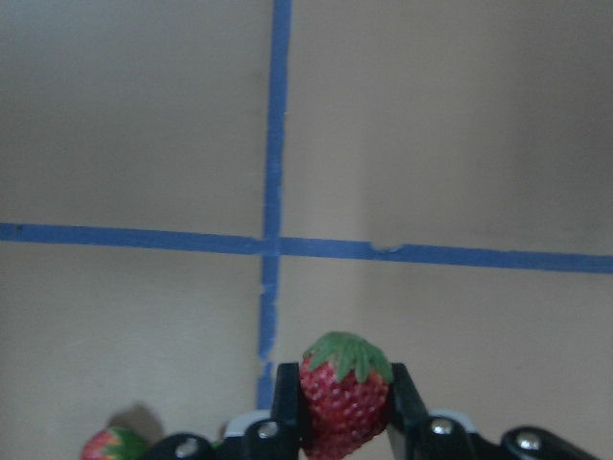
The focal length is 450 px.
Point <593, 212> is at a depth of 23.8 cm.
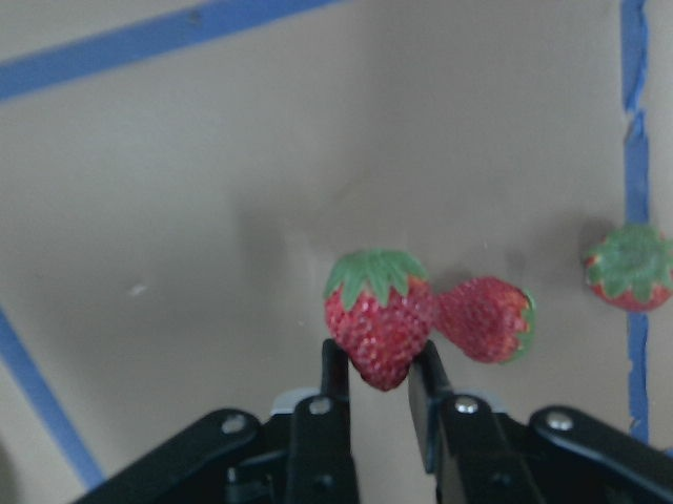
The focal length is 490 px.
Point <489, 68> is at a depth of 16.1 cm.
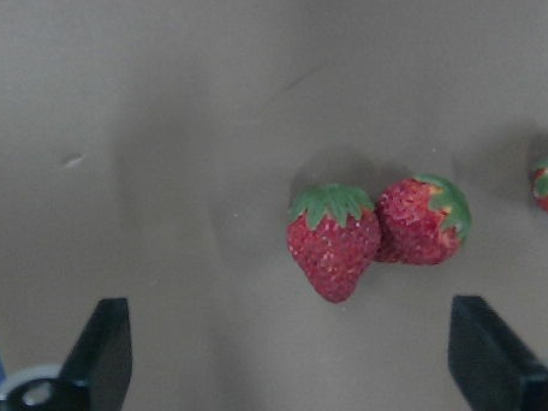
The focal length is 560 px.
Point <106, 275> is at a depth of 20.4 cm.
